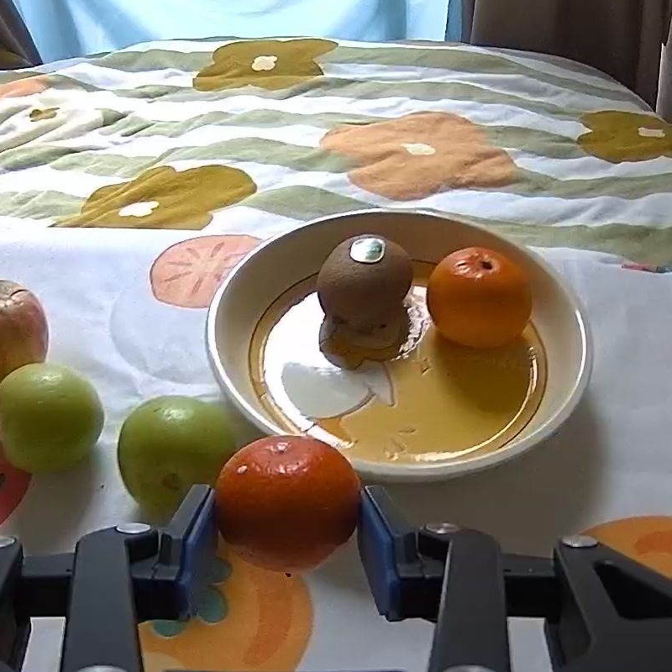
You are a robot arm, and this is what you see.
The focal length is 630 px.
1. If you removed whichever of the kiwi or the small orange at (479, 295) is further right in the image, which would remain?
the kiwi
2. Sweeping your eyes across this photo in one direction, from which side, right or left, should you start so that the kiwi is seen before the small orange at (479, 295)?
left
